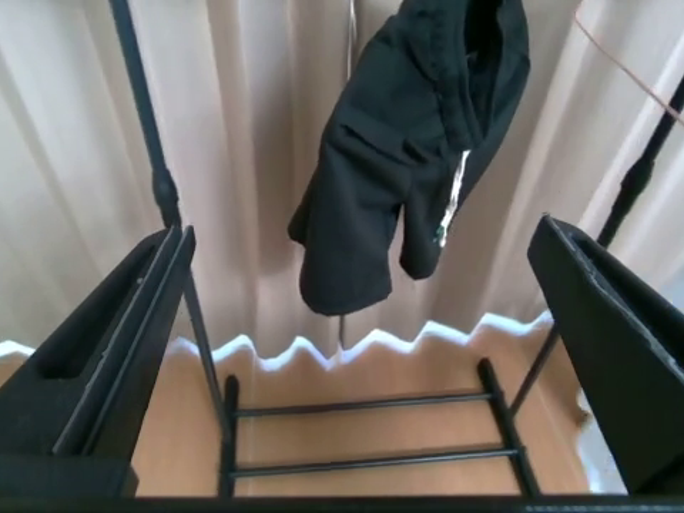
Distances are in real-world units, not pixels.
distance from the point at (493, 318) to the point at (562, 428) is roughly 0.4 metres
In the real scene, the point at (409, 372) and the point at (327, 49) are separated by 1.0 metres, point to point.
Along the camera's viewing axis, the point at (19, 121) is 0.9 metres out.
The depth of the point at (493, 318) is 1.5 metres.
Of the point at (562, 428) and the point at (327, 49), the one in front from the camera's view is the point at (327, 49).
In the comparison between the point at (409, 372) and the point at (519, 136), the closer to the camera is the point at (519, 136).
